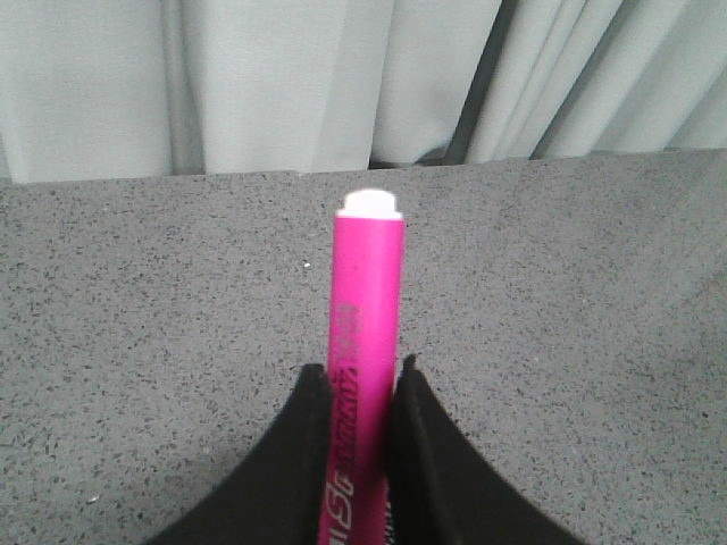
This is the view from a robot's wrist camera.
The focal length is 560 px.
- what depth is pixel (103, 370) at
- around 264 mm
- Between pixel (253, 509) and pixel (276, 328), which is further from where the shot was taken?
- pixel (276, 328)
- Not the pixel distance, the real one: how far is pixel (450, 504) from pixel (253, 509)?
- around 23 mm
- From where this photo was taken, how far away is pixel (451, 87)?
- around 442 mm
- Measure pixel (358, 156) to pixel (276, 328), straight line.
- around 174 mm
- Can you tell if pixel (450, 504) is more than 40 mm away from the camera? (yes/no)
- yes
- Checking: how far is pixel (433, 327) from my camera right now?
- around 335 mm
